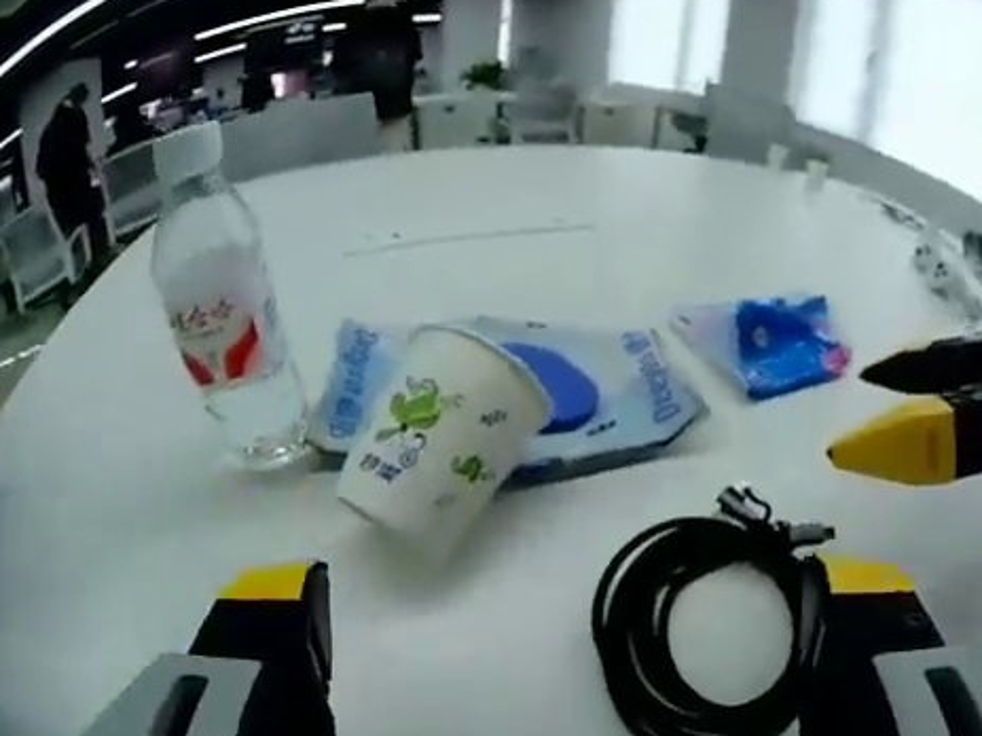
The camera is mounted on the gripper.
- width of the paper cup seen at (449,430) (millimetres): 60
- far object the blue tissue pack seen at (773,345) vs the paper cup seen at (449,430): blue tissue pack
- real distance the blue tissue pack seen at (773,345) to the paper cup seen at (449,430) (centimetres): 27
